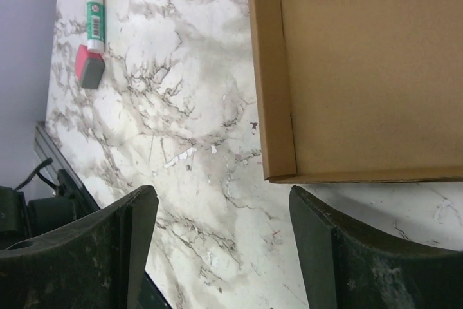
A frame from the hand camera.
The glue stick at pixel (94, 22) sits 33.3 cm from the gripper's fingertips.
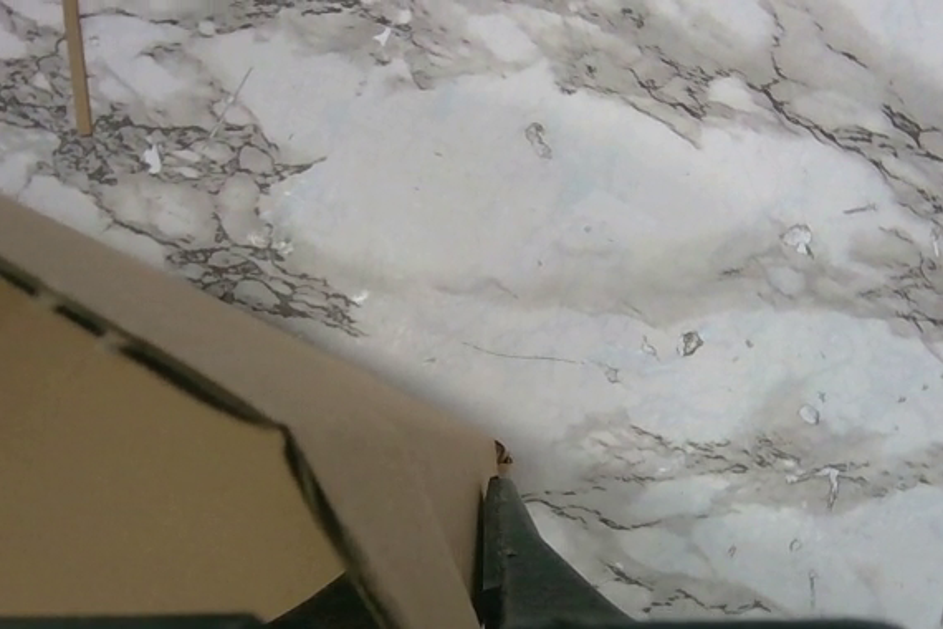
The box at pixel (98, 480) sits 15.0 cm from the gripper's fingertips.
